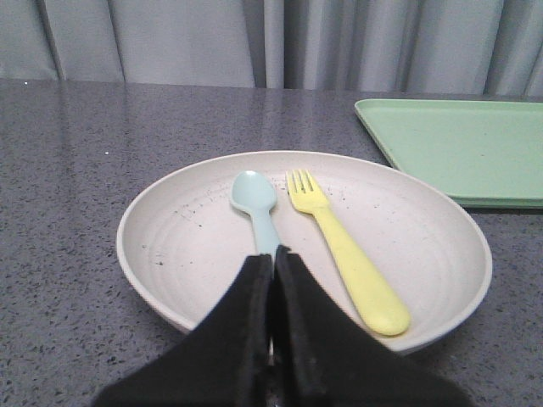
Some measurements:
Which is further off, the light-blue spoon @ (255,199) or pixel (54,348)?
The light-blue spoon @ (255,199).
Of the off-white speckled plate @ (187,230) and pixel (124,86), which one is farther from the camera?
Pixel (124,86).
